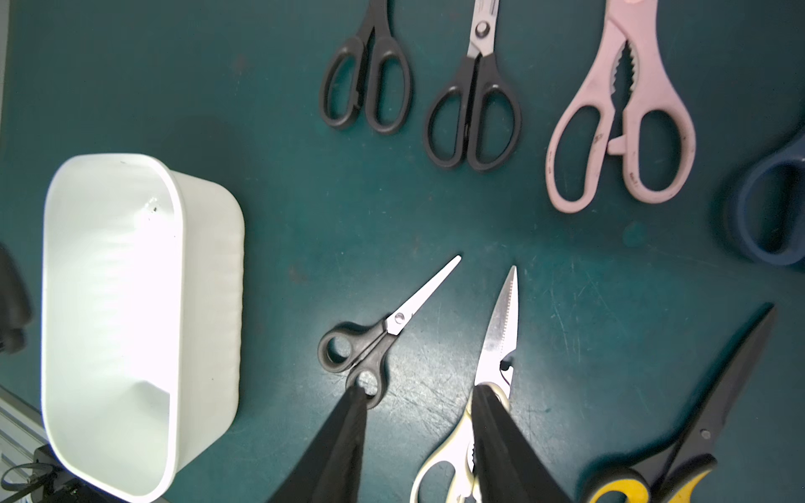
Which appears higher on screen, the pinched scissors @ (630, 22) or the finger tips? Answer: In the photo, the pinched scissors @ (630, 22) appears higher than the finger tips.
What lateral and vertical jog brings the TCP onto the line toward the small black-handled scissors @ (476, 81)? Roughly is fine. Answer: Move 2 in to the right and 4 in up to align with the small black-handled scissors @ (476, 81).
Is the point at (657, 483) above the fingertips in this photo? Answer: No.
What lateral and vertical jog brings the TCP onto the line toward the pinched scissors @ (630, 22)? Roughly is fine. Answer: Move 5 in to the right and 5 in up to align with the pinched scissors @ (630, 22).
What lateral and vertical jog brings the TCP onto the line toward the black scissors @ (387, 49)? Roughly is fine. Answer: Move 1 in to the left and 5 in up to align with the black scissors @ (387, 49).
